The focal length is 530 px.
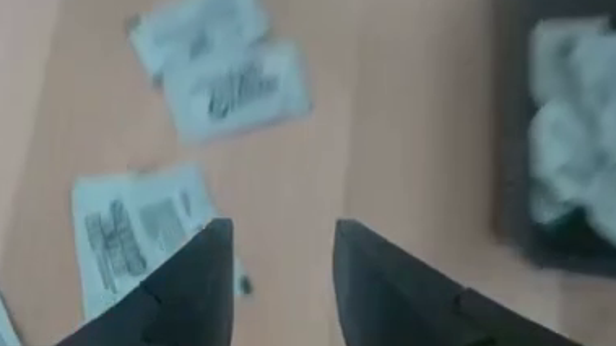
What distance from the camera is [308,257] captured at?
22.5cm

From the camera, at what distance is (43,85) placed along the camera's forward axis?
22.5 centimetres

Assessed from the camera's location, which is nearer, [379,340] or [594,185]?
[379,340]

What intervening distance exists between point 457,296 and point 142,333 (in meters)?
0.044

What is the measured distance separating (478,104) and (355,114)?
5.6 cm

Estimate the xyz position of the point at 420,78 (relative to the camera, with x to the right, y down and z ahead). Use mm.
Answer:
(50, -43, 249)

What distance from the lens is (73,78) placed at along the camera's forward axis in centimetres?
22.8

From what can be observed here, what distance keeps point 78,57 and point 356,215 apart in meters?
0.145

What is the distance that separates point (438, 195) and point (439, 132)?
2.9 centimetres

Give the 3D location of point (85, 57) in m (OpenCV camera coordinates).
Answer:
(-0.103, -0.054, 0.230)

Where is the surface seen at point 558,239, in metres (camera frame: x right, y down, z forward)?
(0.100, 0.027, 0.228)

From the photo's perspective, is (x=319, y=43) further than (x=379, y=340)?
Yes

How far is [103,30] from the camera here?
0.234 meters

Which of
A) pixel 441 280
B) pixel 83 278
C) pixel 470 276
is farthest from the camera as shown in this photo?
pixel 470 276

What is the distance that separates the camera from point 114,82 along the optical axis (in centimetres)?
23.0

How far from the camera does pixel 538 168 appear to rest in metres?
0.218

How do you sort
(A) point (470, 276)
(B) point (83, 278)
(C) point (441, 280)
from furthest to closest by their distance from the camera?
(A) point (470, 276), (B) point (83, 278), (C) point (441, 280)

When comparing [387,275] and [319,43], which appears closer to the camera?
[387,275]

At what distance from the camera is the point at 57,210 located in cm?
21.4

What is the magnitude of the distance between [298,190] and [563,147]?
106 mm

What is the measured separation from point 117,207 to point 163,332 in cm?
17.2

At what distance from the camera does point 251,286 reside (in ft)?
0.718

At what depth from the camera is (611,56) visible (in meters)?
0.243
